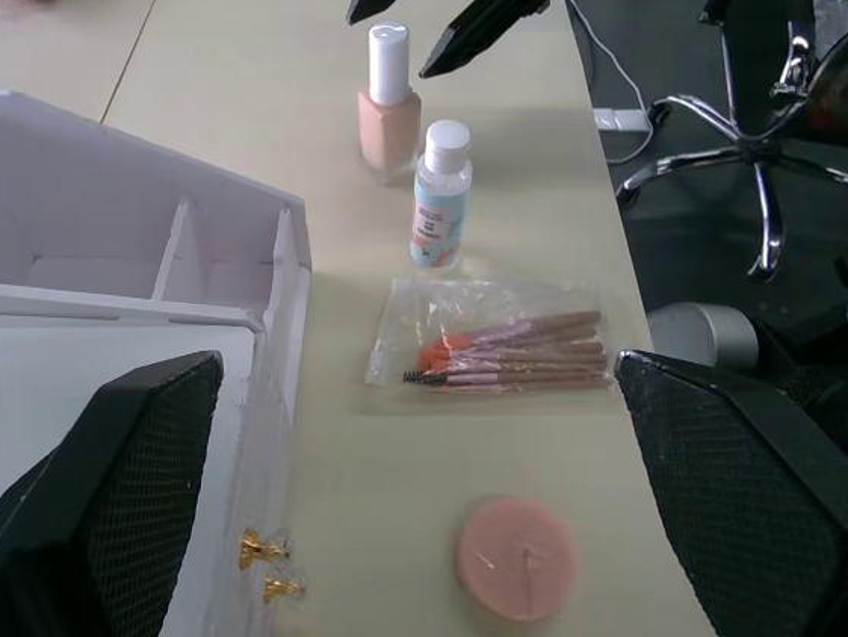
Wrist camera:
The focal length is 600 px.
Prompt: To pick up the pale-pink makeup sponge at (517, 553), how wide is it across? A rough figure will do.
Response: 53 mm, roughly.

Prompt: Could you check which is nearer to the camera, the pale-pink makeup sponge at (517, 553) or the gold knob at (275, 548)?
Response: The gold knob, it seems.

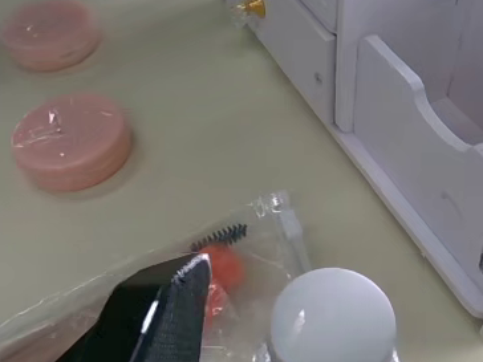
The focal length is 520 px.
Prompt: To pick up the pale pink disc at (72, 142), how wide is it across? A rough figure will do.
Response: 52 mm, roughly.

